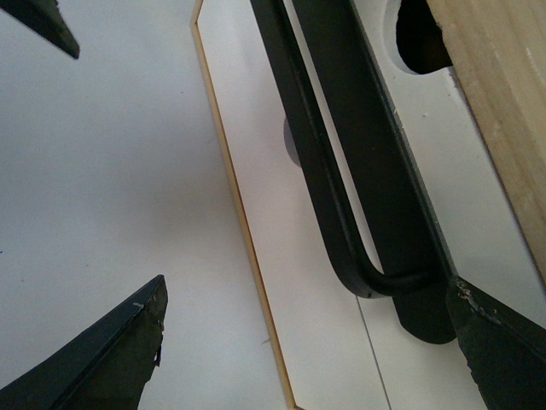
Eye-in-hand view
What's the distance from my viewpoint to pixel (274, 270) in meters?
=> 0.232 m
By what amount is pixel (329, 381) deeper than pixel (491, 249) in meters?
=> 0.087 m
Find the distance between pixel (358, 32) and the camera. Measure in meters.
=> 0.132 m
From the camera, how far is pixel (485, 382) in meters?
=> 0.085 m
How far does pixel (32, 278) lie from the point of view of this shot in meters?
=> 0.205 m
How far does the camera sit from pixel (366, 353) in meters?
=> 0.157 m
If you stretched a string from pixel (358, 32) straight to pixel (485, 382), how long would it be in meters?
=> 0.124 m
